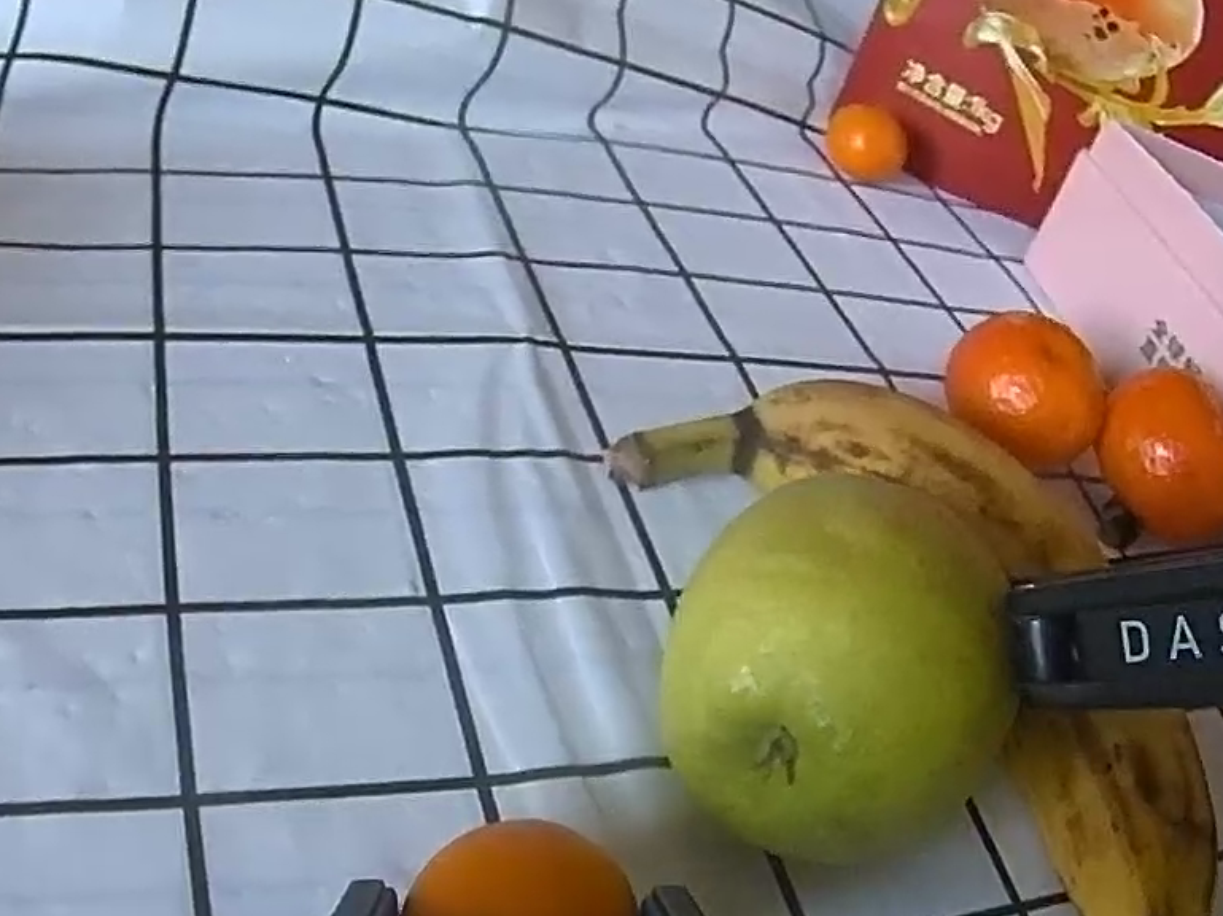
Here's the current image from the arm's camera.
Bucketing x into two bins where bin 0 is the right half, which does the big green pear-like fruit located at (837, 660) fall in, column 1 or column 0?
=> column 0
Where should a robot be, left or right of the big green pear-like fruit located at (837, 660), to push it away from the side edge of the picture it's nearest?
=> right
